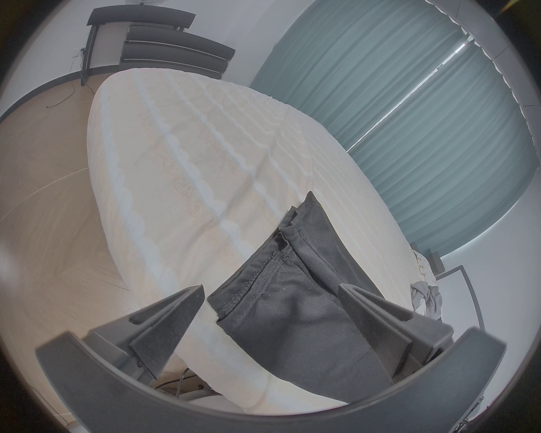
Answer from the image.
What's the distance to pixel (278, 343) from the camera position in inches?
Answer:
About 4.2 inches from the camera.
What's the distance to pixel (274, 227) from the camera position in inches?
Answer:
About 7.2 inches from the camera.
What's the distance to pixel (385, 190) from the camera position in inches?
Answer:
About 50.0 inches from the camera.
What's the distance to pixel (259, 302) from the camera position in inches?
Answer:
About 4.7 inches from the camera.
